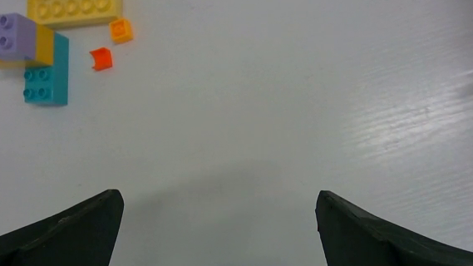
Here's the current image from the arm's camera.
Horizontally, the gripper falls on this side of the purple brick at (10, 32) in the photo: right
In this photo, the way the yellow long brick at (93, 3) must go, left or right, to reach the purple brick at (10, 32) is left.
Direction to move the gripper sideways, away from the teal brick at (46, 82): right.
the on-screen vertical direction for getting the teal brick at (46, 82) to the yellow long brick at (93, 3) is up
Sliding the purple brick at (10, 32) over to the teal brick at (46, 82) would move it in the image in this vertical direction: down.
